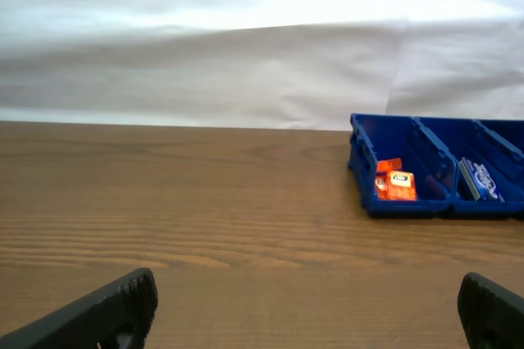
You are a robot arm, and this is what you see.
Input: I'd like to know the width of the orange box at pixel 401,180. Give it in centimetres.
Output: 3.5
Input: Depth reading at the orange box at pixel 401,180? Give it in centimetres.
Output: 41.3
